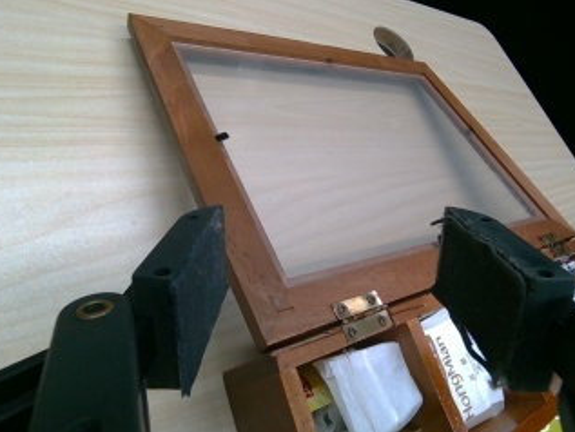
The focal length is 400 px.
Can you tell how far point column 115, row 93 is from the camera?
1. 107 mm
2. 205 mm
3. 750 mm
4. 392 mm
2
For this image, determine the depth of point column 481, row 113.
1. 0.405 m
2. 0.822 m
1
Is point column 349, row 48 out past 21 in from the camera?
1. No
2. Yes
1
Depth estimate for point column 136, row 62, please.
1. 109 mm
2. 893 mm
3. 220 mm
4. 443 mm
3
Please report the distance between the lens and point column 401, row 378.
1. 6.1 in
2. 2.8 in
1
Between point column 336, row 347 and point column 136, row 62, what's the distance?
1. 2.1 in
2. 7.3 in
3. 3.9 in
2
